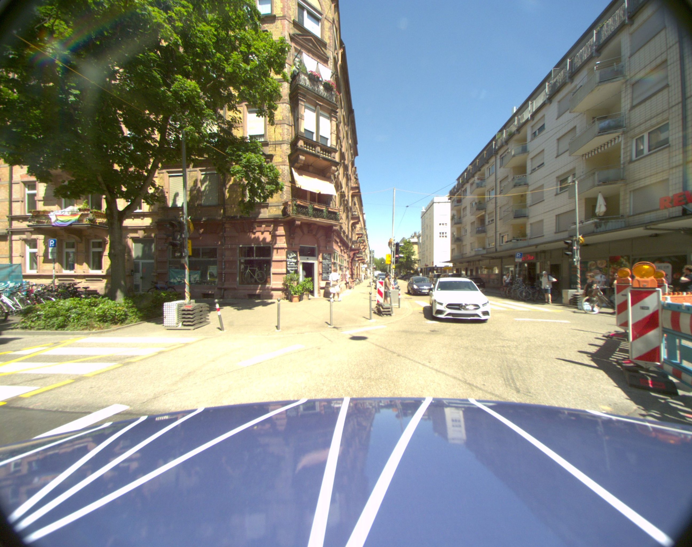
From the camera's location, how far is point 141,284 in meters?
13.8

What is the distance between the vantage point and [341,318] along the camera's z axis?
30.4 feet

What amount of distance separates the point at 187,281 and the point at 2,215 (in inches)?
489

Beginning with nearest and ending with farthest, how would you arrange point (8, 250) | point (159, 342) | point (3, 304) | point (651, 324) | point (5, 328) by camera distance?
point (651, 324) < point (159, 342) < point (5, 328) < point (3, 304) < point (8, 250)

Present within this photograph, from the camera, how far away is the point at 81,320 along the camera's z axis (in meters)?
6.93

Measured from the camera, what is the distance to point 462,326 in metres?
8.06

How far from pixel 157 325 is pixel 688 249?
20.3 metres

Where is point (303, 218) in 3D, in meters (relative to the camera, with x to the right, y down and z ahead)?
(-2.32, -3.01, 12.76)

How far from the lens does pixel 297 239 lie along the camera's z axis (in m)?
13.8

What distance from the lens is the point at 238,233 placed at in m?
13.1

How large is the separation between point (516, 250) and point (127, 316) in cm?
2390

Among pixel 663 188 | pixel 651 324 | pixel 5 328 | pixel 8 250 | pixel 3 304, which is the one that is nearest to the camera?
pixel 651 324

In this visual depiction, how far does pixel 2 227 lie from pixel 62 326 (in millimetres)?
15351

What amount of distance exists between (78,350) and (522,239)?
96.0 ft

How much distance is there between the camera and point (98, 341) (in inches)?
261

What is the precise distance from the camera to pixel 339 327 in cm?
790

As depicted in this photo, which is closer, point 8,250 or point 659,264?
point 659,264

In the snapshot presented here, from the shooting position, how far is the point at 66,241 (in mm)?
14246

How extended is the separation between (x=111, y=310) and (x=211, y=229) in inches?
265

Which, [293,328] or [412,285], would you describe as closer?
[293,328]

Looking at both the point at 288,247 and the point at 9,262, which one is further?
the point at 9,262

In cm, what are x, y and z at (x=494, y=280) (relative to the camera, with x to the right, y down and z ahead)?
(1631, 45, 2703)

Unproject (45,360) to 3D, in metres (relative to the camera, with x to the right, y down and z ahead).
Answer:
(-6.43, 1.79, 5.18)
